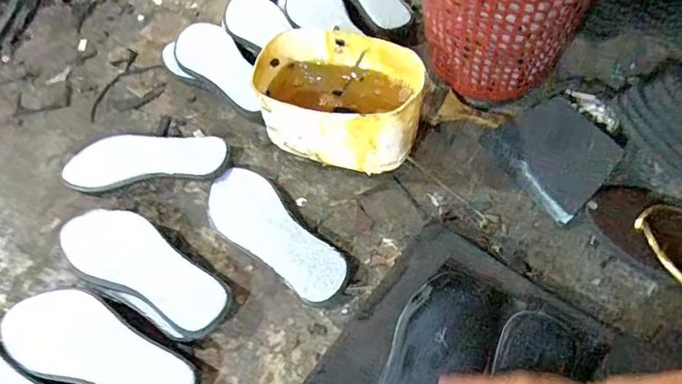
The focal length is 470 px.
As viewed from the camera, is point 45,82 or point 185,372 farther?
point 45,82

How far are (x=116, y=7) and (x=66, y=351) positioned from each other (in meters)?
0.607

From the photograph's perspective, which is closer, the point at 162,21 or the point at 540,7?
the point at 540,7

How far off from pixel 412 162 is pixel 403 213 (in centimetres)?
7.7

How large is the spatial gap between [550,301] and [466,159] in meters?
0.206

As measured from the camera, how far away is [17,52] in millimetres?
787

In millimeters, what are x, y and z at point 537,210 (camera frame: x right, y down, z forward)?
(238, 22, 567)

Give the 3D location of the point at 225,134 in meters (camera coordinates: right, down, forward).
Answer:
(-0.166, -0.082, 0.681)

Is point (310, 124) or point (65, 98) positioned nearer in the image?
point (310, 124)

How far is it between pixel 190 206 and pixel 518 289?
0.420 m

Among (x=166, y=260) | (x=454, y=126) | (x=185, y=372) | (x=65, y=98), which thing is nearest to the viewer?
(x=185, y=372)

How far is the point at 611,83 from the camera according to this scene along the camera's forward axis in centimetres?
67.1

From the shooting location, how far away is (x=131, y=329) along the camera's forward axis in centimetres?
52.1

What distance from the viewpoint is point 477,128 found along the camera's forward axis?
0.629m

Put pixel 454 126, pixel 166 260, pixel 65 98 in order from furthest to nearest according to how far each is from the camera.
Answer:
pixel 65 98, pixel 454 126, pixel 166 260

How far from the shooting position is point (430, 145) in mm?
635

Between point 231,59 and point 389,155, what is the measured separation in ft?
0.972

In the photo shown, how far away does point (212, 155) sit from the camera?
63.3cm

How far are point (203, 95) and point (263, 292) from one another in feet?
1.062

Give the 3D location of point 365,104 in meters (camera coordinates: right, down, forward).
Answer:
(0.031, -0.108, 0.583)

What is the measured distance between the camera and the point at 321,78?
0.616m

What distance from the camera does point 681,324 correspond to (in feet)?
1.612

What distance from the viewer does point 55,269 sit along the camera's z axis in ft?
1.939
